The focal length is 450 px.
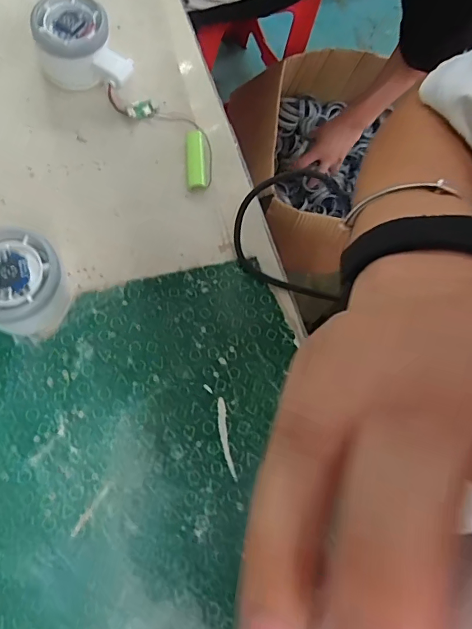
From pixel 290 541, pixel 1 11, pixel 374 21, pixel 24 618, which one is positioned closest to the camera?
pixel 290 541

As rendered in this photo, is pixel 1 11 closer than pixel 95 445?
No

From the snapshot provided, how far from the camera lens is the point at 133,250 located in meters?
0.324

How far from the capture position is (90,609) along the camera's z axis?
27.9 cm

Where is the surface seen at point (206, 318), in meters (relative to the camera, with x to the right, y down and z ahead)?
(-0.023, 0.001, 0.328)

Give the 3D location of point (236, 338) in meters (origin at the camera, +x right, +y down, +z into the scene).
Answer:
(-0.002, 0.014, 0.329)

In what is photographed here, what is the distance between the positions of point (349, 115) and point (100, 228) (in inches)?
28.06

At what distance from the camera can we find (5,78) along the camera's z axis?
0.328 meters

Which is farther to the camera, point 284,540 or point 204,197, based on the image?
point 204,197

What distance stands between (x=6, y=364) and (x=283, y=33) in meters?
1.208

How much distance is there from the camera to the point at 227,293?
0.333m

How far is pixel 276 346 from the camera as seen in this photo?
333mm

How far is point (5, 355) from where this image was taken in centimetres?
28.9

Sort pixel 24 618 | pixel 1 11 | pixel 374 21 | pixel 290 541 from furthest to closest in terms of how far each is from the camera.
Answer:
1. pixel 374 21
2. pixel 1 11
3. pixel 24 618
4. pixel 290 541

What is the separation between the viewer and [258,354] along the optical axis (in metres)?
0.330

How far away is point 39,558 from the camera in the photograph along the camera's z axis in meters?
0.276

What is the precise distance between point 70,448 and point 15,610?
0.087 meters

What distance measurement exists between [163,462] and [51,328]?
11.4cm

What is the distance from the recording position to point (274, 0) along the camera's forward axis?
2.414ft

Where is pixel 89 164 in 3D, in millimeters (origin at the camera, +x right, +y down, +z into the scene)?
(-117, -120, 329)

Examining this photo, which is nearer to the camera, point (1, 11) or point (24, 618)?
point (24, 618)

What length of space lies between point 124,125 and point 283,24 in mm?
1011

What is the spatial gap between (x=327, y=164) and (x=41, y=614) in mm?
896
